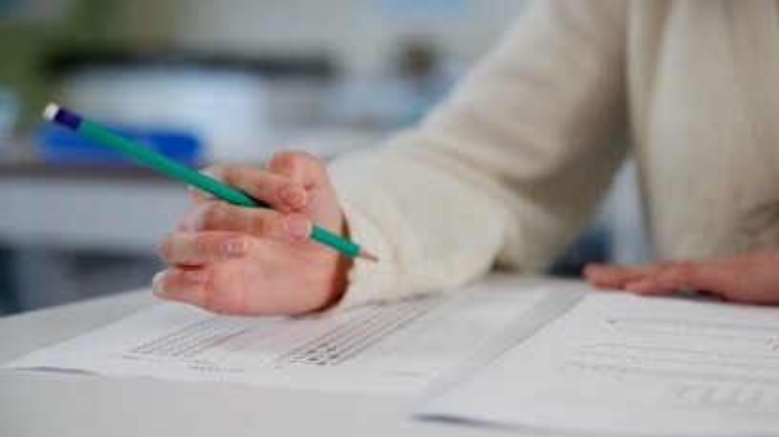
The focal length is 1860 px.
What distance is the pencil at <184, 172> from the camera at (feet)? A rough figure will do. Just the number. 3
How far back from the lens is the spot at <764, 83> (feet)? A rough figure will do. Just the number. 4
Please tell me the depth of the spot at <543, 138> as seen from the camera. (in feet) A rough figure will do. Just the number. 4
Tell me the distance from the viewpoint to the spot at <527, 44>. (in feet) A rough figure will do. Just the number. 4
